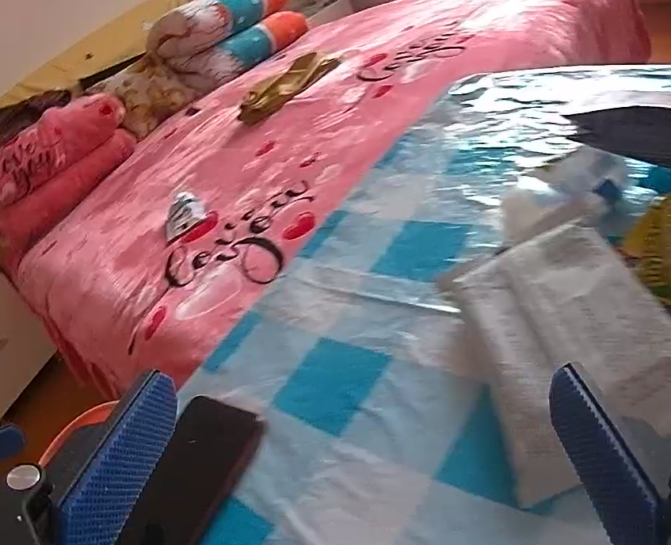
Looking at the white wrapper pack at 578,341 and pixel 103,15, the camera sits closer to the white wrapper pack at 578,341.
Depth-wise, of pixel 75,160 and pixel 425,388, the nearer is pixel 425,388.
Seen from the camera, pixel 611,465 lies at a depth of 3.0 in.
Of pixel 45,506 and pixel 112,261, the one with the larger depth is pixel 112,261.
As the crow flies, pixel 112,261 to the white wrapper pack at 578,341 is 37.4 in.
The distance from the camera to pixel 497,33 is 34.1 in.
